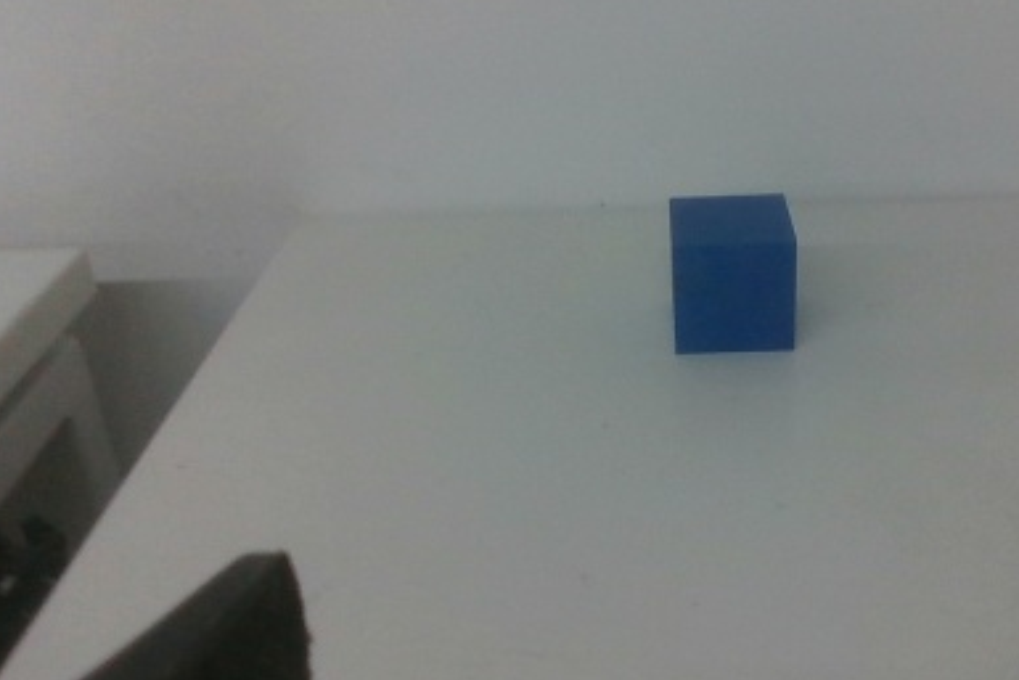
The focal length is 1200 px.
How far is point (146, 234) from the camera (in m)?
0.673
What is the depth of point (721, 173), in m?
0.636
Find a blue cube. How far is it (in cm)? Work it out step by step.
Location: (734, 236)
Endpoints: (731, 196), (737, 349)
Size in pixels = sqrt((737 - 731)**2 + (349 - 196)**2) = 153 px
Physical size ~ 6.8 cm
Depth = focal length * physical size / size in pixels = 1200 * 6.8 / 153 = 53.3 cm
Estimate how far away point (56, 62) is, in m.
0.627
